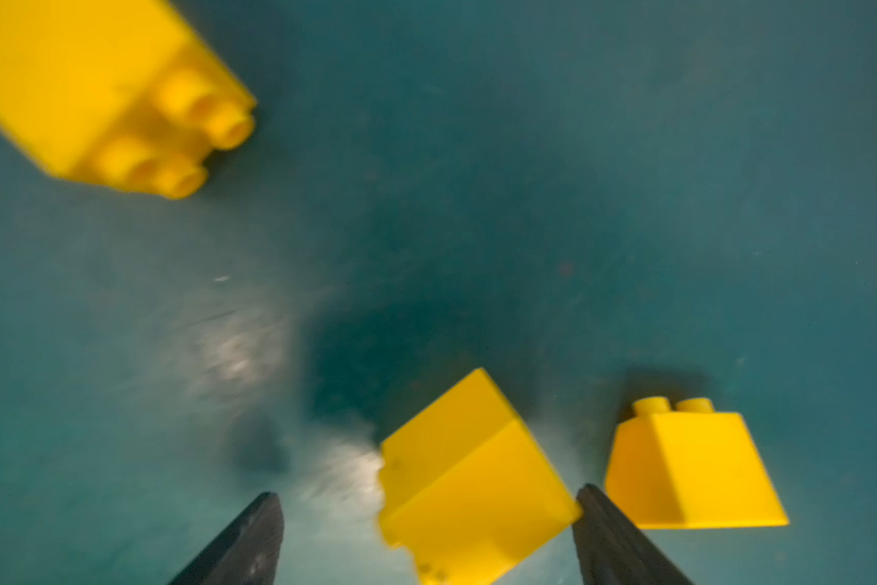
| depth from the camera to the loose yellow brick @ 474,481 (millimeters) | 80 |
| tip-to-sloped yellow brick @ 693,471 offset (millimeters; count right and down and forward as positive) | (76, -1, 3) |
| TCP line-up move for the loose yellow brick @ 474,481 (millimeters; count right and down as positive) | (12, -14) |
